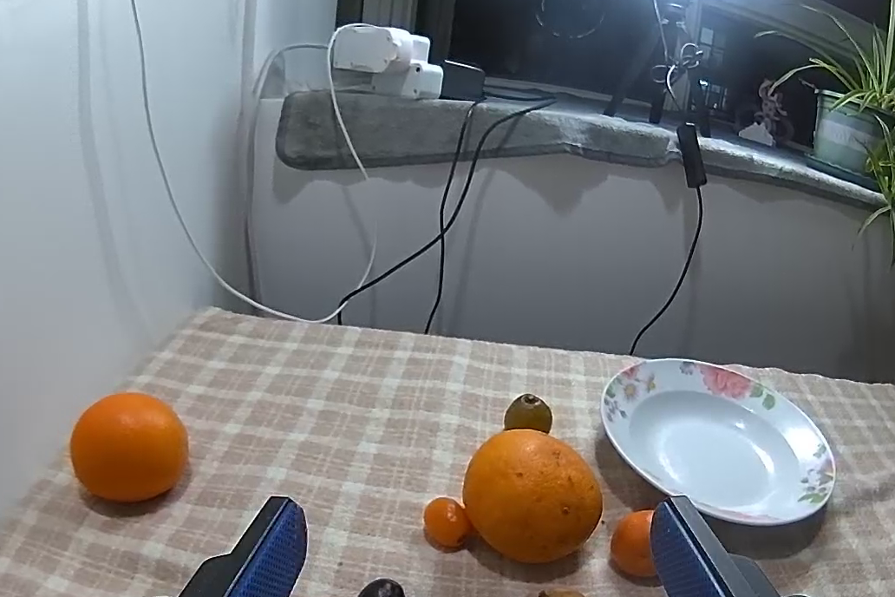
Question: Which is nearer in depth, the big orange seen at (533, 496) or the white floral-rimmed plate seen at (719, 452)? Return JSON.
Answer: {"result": "big orange"}

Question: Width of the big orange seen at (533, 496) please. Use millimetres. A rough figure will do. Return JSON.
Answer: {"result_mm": 71}

